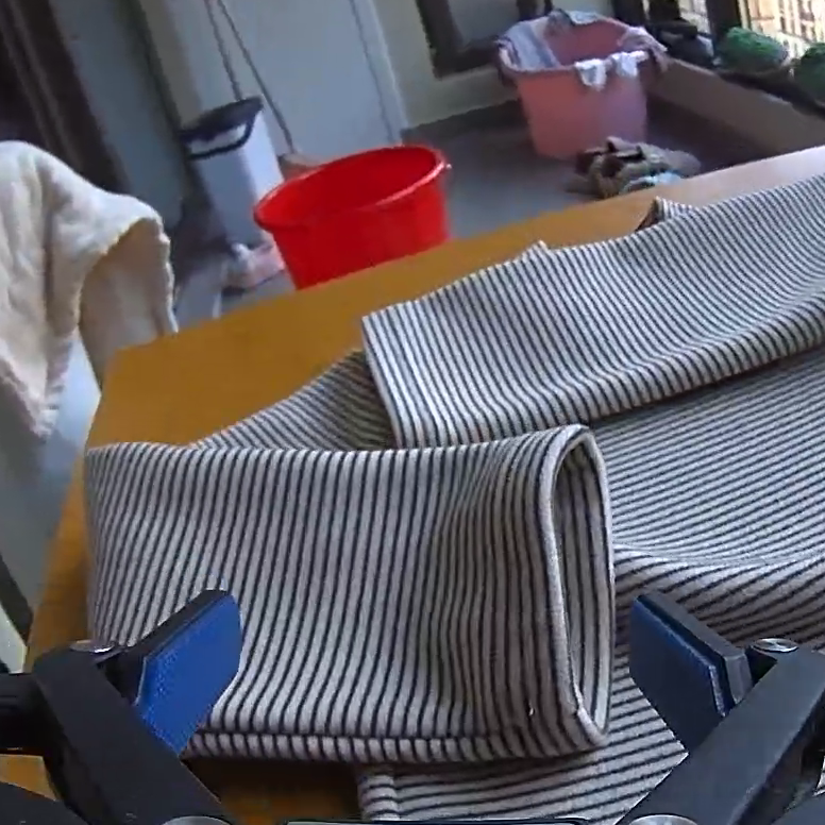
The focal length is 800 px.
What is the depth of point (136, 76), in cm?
222.3
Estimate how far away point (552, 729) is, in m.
0.178
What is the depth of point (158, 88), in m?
2.271
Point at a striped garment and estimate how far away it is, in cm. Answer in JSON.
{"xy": [788, 414], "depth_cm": 26.9}
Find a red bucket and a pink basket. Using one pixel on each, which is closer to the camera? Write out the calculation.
Red bucket: at (357, 212), depth ≈ 118.9 cm
Pink basket: at (570, 116), depth ≈ 197.1 cm
Comparison: 118.9 < 197.1
Closer to the camera: red bucket
